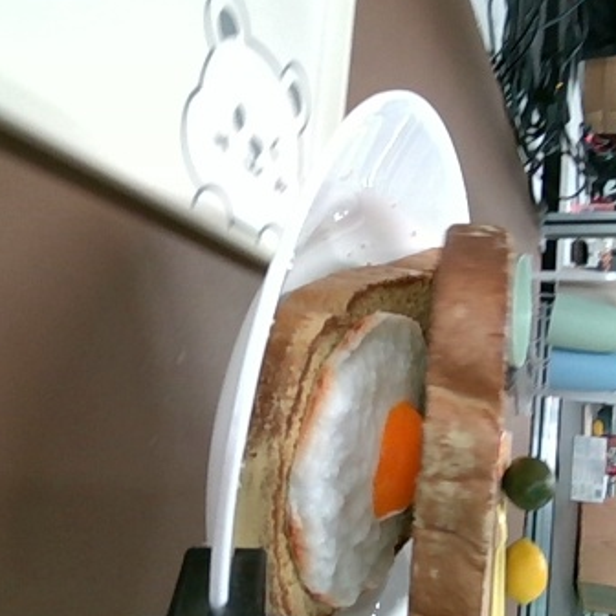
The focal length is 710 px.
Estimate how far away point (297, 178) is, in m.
0.365
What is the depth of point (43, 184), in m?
0.216
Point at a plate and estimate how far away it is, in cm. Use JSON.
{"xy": [382, 202], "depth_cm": 23.4}
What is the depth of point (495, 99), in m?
0.876
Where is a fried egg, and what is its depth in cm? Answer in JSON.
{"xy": [358, 455], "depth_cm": 18.6}
